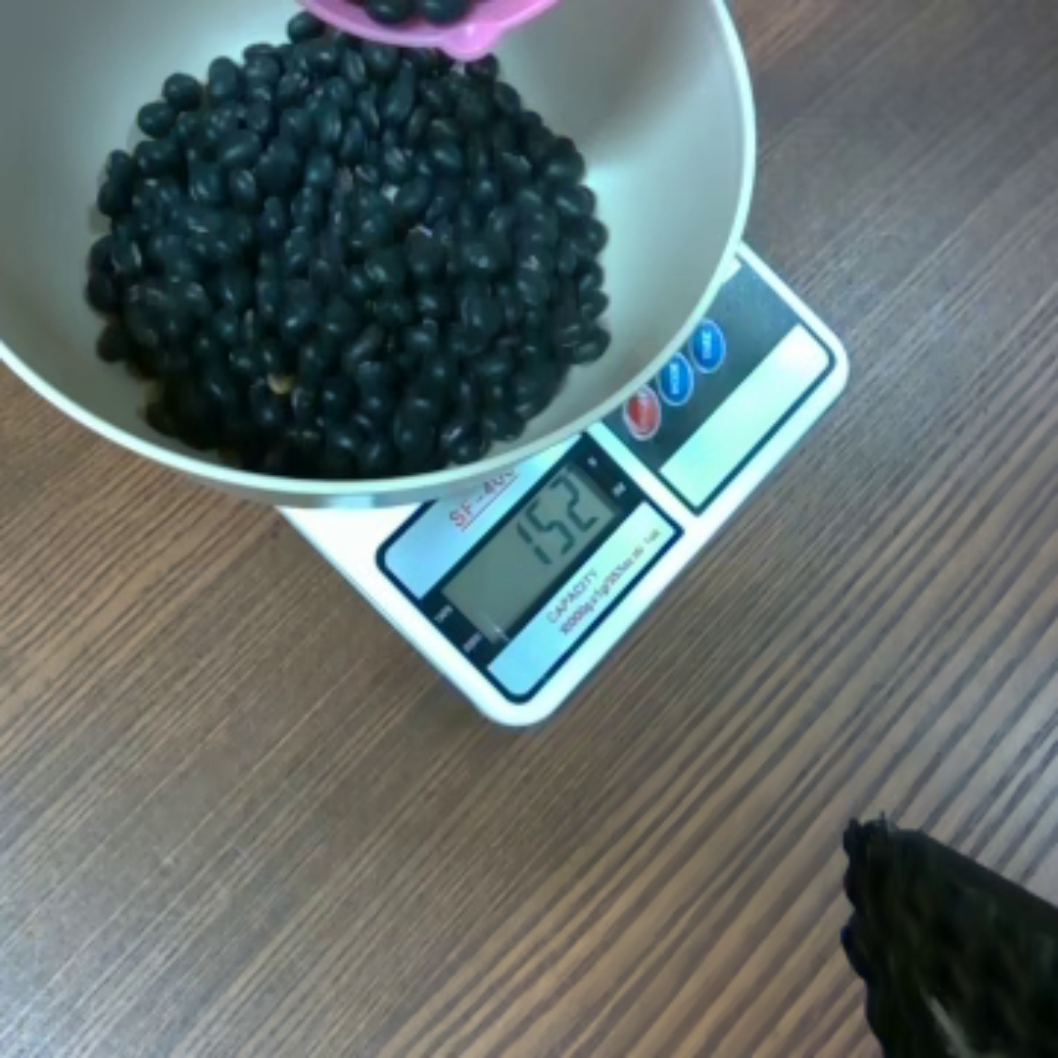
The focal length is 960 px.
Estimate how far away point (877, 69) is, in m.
0.33
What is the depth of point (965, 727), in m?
0.28
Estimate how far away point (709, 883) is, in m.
0.26
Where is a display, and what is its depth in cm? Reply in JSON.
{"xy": [530, 553], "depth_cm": 25.6}
